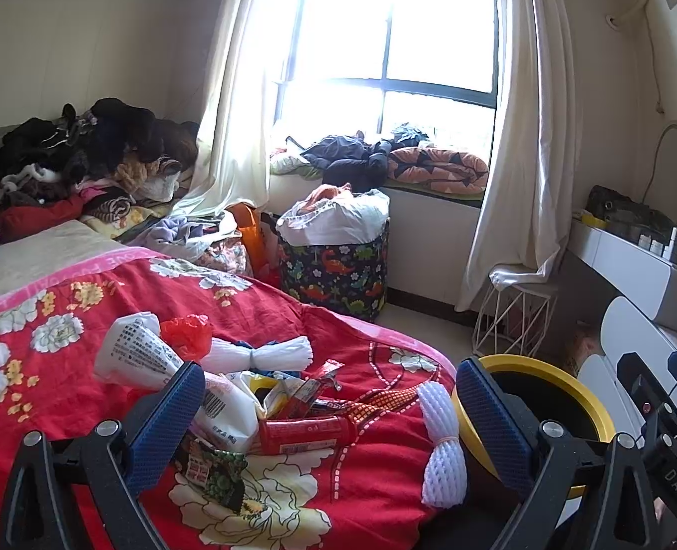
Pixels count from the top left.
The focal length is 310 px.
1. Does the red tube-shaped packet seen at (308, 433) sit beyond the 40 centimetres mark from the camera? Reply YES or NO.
NO
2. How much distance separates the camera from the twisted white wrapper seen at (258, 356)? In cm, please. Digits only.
32.9
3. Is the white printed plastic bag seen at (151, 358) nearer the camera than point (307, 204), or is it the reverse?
white printed plastic bag seen at (151, 358)
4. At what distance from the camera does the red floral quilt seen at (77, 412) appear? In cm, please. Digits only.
21.1
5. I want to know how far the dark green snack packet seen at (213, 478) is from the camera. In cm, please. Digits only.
19.1
